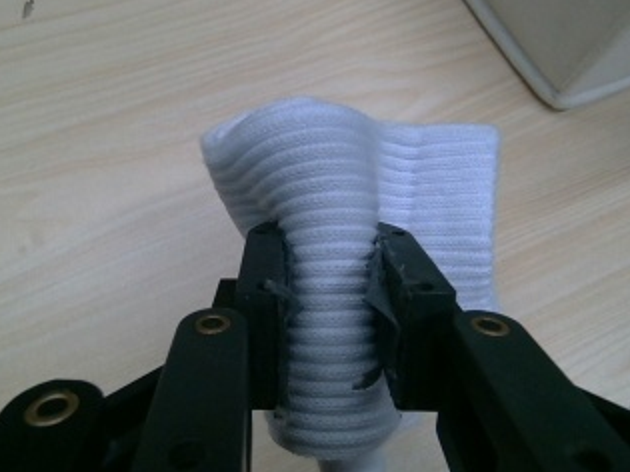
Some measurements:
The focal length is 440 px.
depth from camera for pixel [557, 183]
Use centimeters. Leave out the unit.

24.0

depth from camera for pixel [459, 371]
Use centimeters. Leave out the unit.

7.1

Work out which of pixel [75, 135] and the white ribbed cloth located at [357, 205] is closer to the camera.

white ribbed cloth located at [357, 205]

